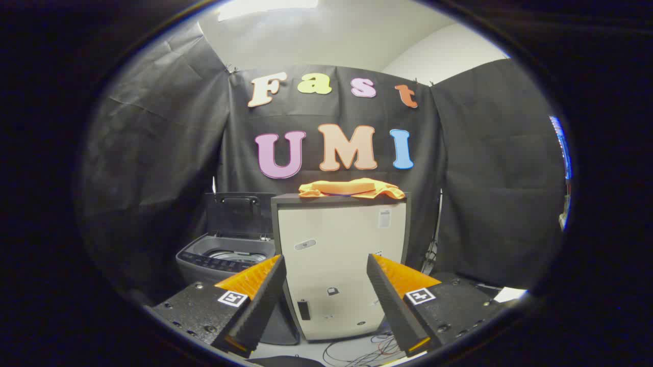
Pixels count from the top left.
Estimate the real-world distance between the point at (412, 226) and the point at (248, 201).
About 100.2 cm.
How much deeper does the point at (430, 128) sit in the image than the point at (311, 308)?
About 53.3 cm.
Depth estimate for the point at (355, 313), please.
About 45.8 cm.
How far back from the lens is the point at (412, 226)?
About 101.8 cm.
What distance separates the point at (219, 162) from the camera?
About 80.6 cm.
